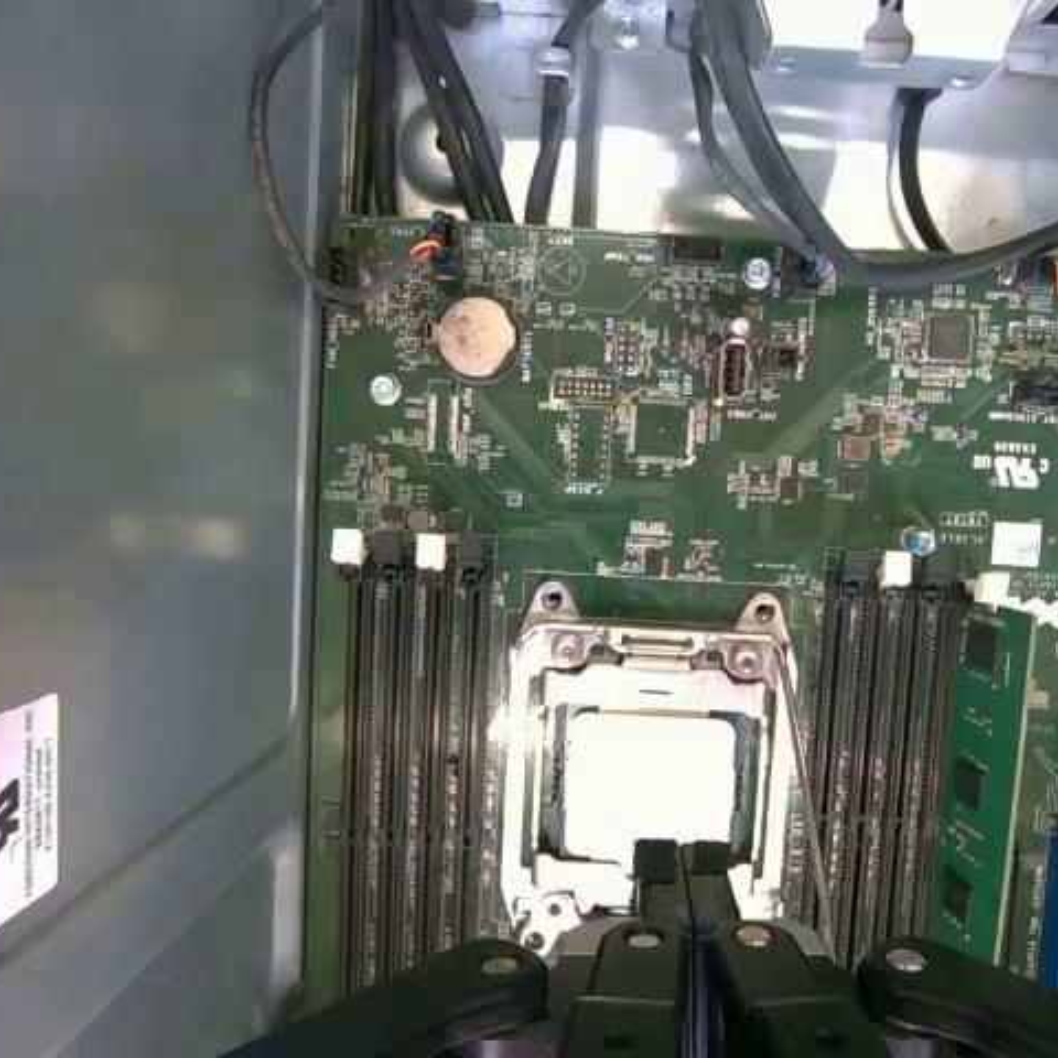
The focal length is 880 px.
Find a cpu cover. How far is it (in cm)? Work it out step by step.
Position in the image: (653, 646)
Edges: (505, 770), (805, 763)
Size in the image = sqrt((805 - 505)^2 + (770 - 763)^2) = 300 px
Physical size ≈ 8.0 cm
Depth = focal length * physical size / size in the image = 880 * 8.0 / 300 = 23.5 cm
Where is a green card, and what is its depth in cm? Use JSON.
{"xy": [981, 794], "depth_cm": 21.3}
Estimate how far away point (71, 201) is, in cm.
12.4
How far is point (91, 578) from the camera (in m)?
0.14
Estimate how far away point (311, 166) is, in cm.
21.4
